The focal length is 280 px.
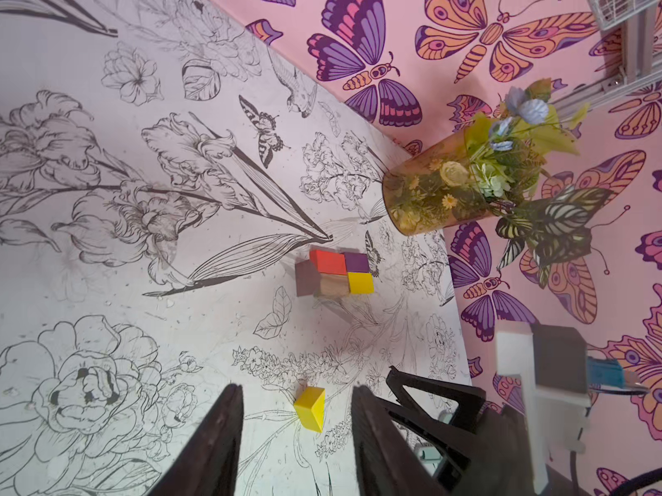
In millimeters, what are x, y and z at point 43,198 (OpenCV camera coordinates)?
(-221, -36, 189)

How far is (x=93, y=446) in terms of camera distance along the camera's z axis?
0.601 feet

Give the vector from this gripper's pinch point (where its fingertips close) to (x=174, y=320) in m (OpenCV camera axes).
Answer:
(-0.134, 0.014, 0.146)

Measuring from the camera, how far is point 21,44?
0.20m

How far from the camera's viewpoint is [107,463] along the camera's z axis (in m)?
0.19

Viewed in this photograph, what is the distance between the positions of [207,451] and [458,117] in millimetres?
800

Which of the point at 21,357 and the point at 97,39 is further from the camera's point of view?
the point at 97,39

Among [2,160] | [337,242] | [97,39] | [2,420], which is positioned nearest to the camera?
[2,420]

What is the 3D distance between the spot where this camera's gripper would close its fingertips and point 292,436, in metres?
0.26

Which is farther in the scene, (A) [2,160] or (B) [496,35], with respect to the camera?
(B) [496,35]

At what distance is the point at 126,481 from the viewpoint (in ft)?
0.64

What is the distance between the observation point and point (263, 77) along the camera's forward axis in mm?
404

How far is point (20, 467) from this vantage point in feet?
0.51

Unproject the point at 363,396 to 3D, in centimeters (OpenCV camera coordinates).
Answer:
(0.9, 4.2, 8.6)

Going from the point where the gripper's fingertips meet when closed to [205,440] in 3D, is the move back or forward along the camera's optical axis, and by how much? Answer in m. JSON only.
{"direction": "back", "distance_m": 0.029}

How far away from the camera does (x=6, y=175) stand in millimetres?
175

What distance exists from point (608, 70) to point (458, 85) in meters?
0.29

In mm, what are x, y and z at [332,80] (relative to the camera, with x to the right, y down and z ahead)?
(0, -310, 548)

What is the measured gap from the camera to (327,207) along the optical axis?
17.62 inches

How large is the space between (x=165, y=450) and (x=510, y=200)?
0.60m

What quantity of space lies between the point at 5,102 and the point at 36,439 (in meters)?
0.23

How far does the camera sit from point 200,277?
0.27m

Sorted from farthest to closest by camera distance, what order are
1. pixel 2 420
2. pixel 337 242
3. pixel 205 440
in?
pixel 337 242 > pixel 2 420 > pixel 205 440

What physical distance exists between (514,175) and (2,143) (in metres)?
0.64

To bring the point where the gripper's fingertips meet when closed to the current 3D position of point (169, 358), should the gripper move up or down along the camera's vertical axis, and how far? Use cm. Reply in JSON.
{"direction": "down", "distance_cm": 4.3}

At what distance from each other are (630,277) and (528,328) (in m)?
0.60

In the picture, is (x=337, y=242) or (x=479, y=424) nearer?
(x=479, y=424)
